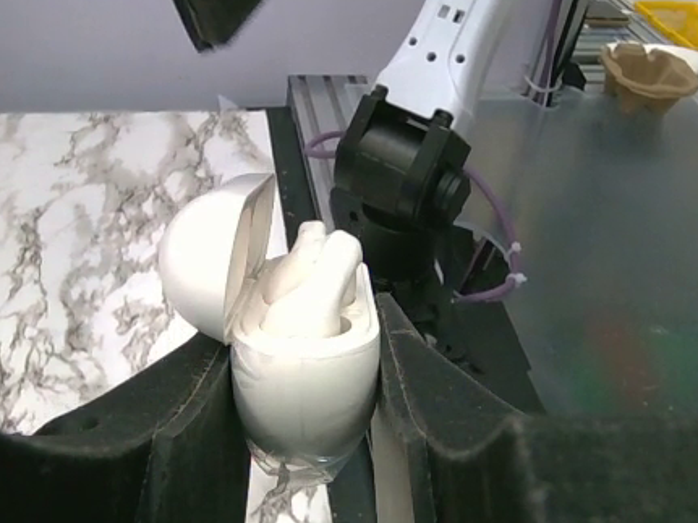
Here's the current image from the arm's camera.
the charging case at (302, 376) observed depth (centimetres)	9.3
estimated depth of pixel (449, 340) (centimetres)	46.7
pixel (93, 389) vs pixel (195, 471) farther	pixel (93, 389)
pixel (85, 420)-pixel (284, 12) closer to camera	pixel (85, 420)
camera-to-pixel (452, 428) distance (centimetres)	7.4
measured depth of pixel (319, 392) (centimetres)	9.4
